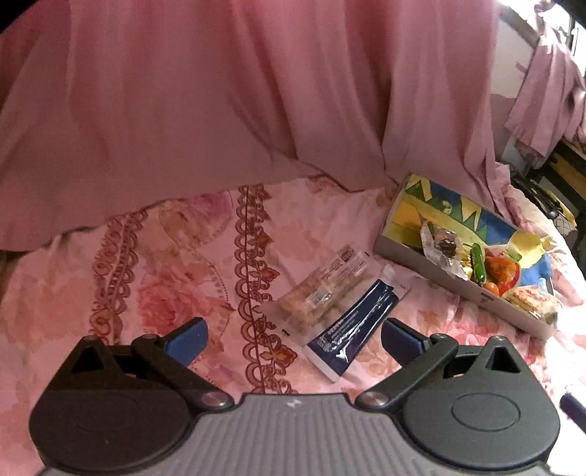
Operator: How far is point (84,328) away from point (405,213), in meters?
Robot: Looks like 0.496 m.
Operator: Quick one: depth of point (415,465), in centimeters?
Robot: 3.7 cm.
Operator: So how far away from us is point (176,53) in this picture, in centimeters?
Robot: Looks like 31.7 cm.
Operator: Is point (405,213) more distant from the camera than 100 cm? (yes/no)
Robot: No.
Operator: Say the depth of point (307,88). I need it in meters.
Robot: Around 0.402 m.
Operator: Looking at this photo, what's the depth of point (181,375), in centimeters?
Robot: I'd say 7.0 cm.
